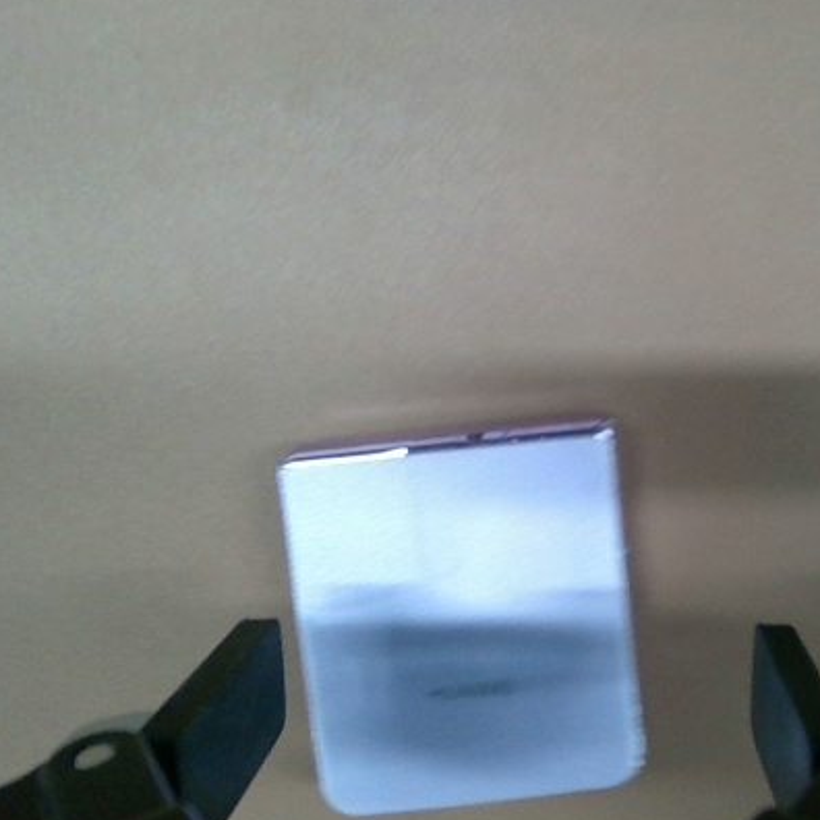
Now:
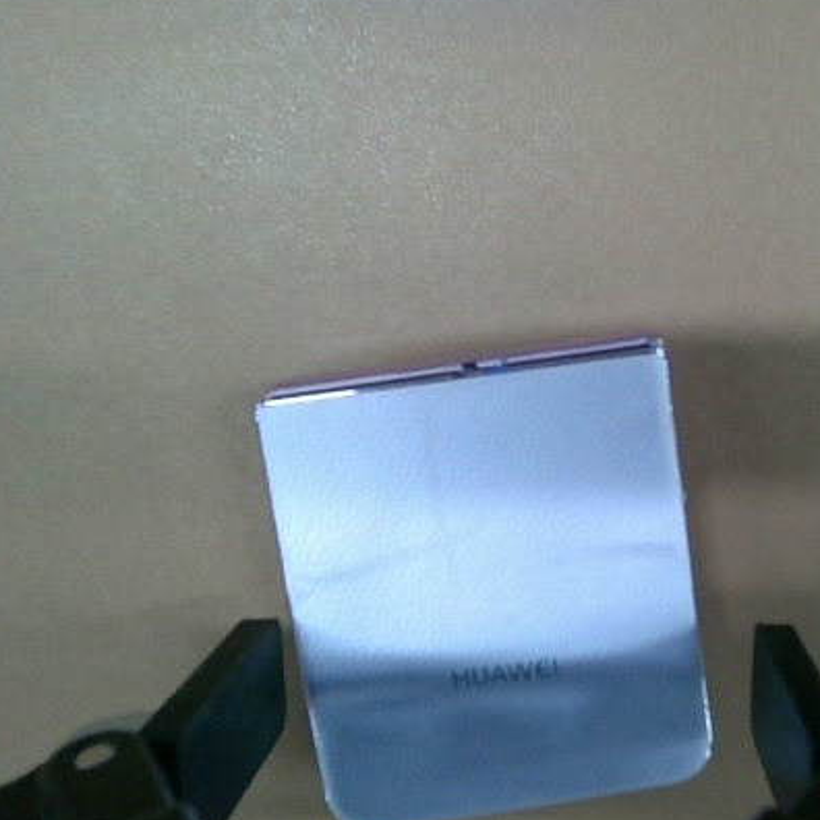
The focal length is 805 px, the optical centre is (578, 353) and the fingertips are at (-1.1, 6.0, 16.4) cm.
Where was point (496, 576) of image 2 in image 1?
[466, 612]
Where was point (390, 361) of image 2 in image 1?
[386, 430]
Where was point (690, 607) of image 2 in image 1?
[625, 642]
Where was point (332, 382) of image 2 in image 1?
[339, 448]
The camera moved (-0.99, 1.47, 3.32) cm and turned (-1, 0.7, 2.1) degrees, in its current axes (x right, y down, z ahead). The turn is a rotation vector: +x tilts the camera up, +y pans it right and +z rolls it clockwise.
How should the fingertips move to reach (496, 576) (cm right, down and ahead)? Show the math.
In image 1: (466, 612)
Lens distortion: small
With the camera's turn undone = (466, 612) rotated by (1, -0.7, -2.1) degrees = (466, 601)
Shift in x = 466 - 496 = -30 px
Pixels from centre = 466 - 578 = -112 px
Depth = (focal length * move right - pixels from centre * move ahead) / shift = (805 * (-0.99) - (-112) * 3.32) / (-30) = (-796.95 - (-371.84)) / (-30) = -425.11 / (-30) = 14.2 cm
Right of the camera = (x - centre x) * depth / focal length = (496 - 578) * 14.2 / 805 = -1.4 cm
Down from the camera = (y - centre y) * depth / focal length = (576 - 353) * 14.2 / 805 = 3.9 cm
Offset = (right, down, depth) - fingertips = (-1.4, 3.9, 14.2) - (-1.1, 6.0, 16.4) = (-0.3, -2.1, -2.2) cm
Between the fingers? no
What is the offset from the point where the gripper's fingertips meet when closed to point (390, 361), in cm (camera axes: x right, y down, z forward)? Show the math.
In image 1: (386, 430)
Lens distortion: small
With the camera's turn undone = (386, 430) rotated by (1, -0.7, -2.1) degrees = (379, 423)
Shift in y = 423 - 361 = 62 px
Pixels from centre = 423 - 353 = 70 px
Depth = (focal length * move down - pixels from centre * move ahead) / shift = (805 * 1.47 - 70 * 3.32) / 62 = (1183.35 - 232.4) / 62 = 950.95 / 62 = 15.3 cm
Right of the camera = (x - centre x) * depth / focal length = (390 - 578) * 15.3 / 805 = -3.6 cm
Down from the camera = (y - centre y) * depth / focal length = (361 - 353) * 15.3 / 805 = 0.2 cm
Offset = (right, down, depth) - fingertips = (-3.6, 0.2, 15.3) - (-1.1, 6.0, 16.4) = (-2.5, -5.8, -1.1) cm
Between the fingers? no
